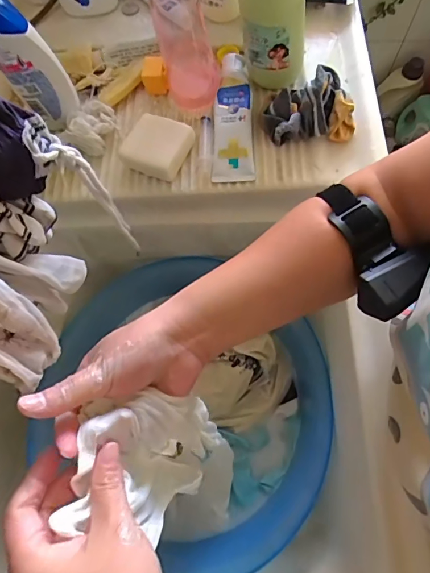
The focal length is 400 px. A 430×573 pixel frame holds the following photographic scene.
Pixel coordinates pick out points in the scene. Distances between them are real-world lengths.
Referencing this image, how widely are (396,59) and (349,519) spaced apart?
5.161 ft

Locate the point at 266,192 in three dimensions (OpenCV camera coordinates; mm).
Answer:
(59, -108, 444)

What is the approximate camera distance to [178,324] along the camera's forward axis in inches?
11.74

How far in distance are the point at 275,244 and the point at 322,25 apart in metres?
0.378

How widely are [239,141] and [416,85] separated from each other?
52.89 inches

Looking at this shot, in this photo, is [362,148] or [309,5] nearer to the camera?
[362,148]

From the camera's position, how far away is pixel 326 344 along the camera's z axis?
0.536 meters

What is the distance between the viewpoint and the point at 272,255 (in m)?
0.301

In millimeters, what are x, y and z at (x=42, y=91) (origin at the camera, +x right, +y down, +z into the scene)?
(-189, -217, 434)

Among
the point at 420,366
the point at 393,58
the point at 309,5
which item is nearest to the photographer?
the point at 420,366

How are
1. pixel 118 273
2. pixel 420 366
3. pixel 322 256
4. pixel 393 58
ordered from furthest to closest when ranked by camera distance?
pixel 393 58, pixel 118 273, pixel 322 256, pixel 420 366

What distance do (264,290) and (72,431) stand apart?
0.524 ft

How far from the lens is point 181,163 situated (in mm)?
456

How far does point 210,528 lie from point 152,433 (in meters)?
0.303

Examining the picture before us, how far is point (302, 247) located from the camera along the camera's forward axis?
0.974ft

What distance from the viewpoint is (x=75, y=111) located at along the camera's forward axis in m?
0.461

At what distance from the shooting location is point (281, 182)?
1.420ft

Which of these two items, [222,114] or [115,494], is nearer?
[115,494]

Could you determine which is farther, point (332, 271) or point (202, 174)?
point (202, 174)

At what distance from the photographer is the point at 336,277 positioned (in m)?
0.305

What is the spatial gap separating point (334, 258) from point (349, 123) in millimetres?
223

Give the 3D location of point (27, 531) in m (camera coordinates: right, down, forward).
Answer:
(-0.106, 0.137, 0.262)

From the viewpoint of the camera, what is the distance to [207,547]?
53.1 cm
